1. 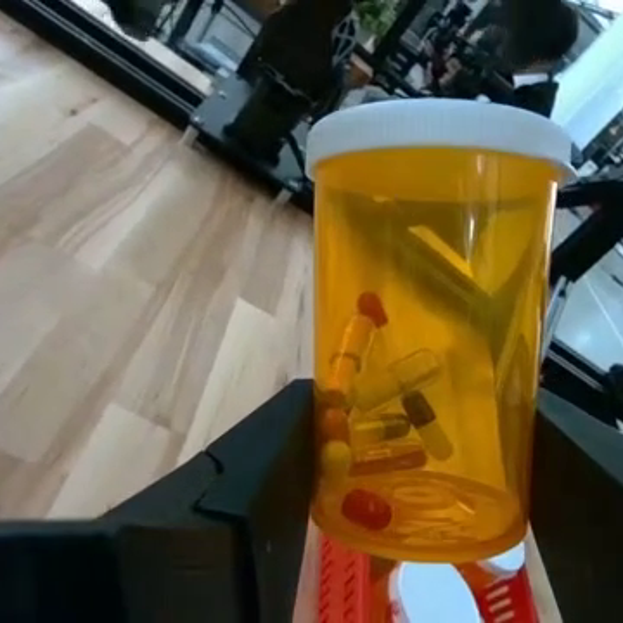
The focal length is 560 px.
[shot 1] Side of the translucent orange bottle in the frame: right.
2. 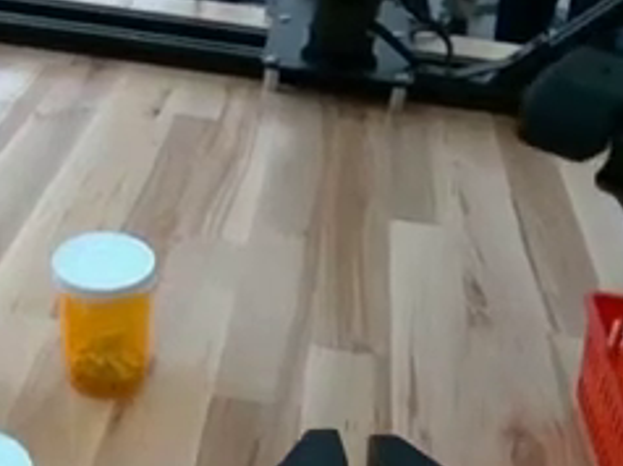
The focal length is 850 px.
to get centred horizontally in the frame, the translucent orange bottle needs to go right.
